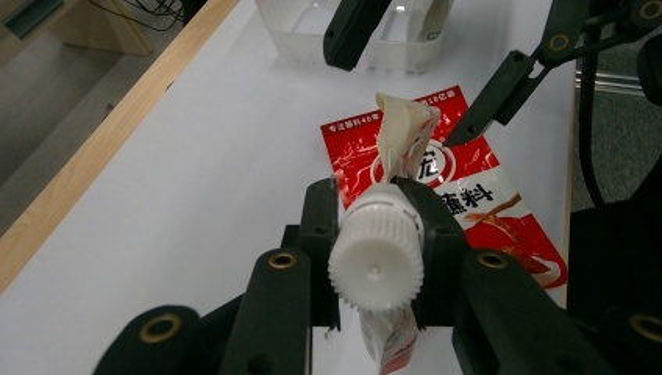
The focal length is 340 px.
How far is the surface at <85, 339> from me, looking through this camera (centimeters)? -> Estimated at 30.7 cm.
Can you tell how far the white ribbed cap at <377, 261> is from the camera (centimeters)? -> The depth is 7.4 cm.
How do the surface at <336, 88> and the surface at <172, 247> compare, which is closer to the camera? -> The surface at <172, 247> is closer.
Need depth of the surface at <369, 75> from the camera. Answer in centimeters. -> It's roughly 42.5 cm from the lens.
